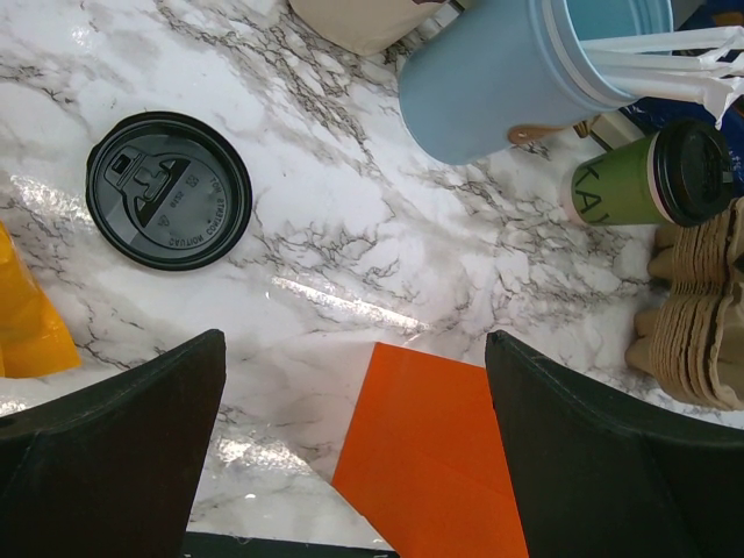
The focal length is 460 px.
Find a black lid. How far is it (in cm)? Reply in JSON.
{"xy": [169, 198], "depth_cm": 27.7}
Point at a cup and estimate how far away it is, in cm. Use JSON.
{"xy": [670, 177], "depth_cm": 35.3}
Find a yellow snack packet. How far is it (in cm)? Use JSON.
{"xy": [37, 348], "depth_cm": 22.4}
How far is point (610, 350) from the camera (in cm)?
48.9
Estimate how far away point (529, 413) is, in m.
0.109
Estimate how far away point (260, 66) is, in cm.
31.3
